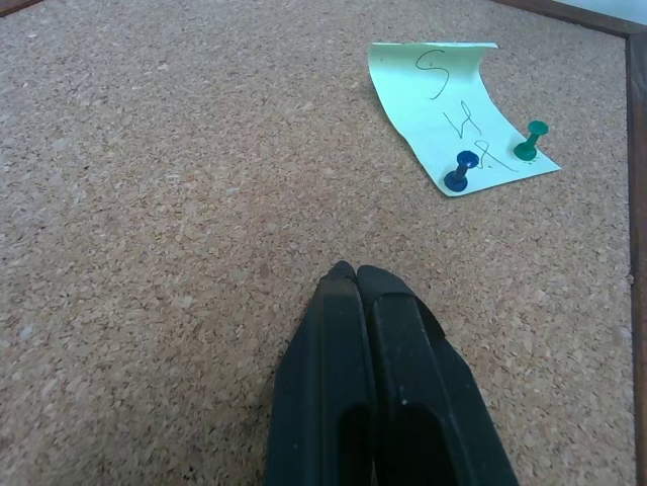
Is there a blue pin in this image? Yes.
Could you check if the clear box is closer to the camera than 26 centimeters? Not in view.
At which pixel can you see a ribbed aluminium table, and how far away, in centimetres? Ribbed aluminium table not visible.
